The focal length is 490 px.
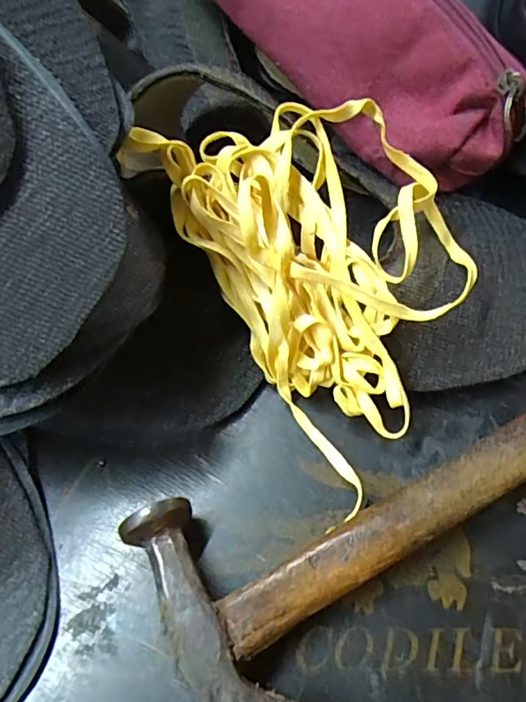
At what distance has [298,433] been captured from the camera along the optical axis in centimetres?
22.6

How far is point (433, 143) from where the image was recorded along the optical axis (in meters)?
0.251

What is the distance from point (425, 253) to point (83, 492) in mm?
189

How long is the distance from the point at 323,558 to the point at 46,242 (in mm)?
144

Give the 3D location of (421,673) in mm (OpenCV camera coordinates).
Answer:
(57, 115, 176)

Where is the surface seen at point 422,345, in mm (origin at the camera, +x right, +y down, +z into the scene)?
(70, -2, 218)

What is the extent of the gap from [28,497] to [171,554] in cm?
7.7

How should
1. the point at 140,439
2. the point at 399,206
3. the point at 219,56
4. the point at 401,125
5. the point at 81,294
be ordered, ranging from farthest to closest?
the point at 219,56 > the point at 401,125 > the point at 140,439 > the point at 399,206 > the point at 81,294

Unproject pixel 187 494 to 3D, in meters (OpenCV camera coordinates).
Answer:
(-0.033, 0.063, 0.218)

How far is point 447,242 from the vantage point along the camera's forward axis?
0.230 metres

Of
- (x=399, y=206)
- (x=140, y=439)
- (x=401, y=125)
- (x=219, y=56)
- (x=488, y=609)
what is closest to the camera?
(x=488, y=609)

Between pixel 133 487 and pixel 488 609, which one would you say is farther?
pixel 133 487

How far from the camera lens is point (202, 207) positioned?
0.681ft

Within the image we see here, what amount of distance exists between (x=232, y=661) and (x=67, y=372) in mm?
113

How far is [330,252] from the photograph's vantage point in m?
0.205

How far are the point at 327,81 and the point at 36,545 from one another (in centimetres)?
26.6

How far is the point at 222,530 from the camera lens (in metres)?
0.209

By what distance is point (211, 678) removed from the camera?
16.0 cm

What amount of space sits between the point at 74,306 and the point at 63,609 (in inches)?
4.91

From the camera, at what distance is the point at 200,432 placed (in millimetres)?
230

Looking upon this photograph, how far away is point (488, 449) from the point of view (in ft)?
0.635
